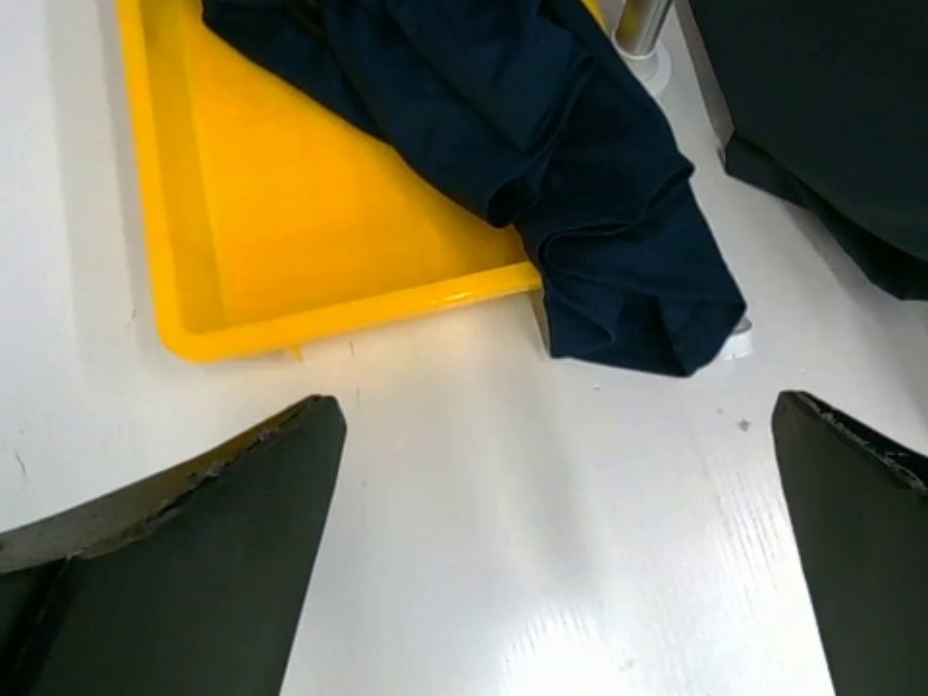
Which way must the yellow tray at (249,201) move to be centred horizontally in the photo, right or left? right
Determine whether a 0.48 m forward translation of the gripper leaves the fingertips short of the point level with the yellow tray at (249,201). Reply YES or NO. NO.
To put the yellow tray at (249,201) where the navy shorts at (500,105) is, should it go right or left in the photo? right
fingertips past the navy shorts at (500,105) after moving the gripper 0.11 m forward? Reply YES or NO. NO.
